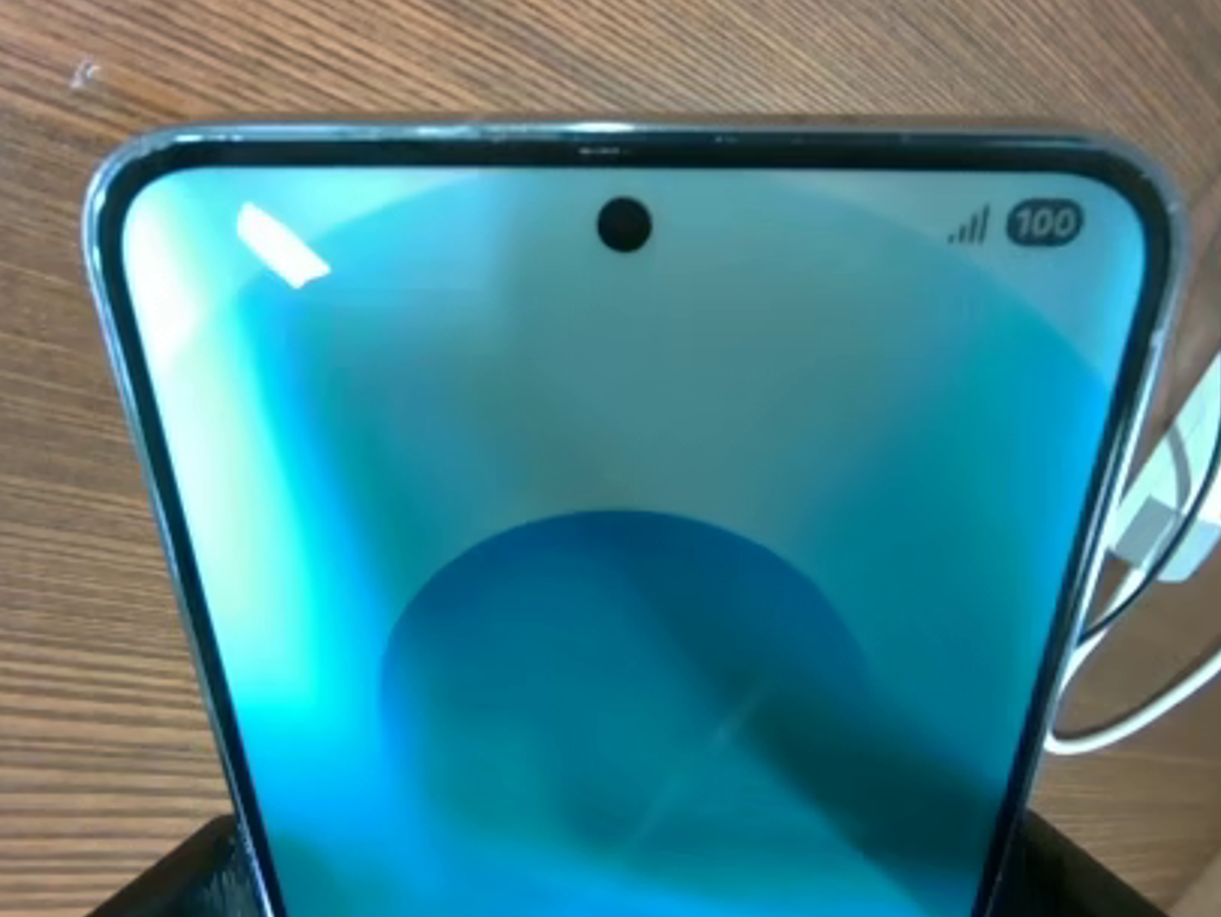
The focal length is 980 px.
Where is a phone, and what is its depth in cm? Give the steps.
Pixel: (633, 407)
Edges: (178, 593), (1084, 593)
Apparent size = 1084 − 178 = 906 px
True size ≈ 7.1 cm
Distance = focal length × true size ÷ apparent size = 980 × 7.1 ÷ 906 = 7.7 cm
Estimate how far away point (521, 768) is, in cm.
8.6
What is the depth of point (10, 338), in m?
0.205
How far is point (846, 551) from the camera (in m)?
0.074
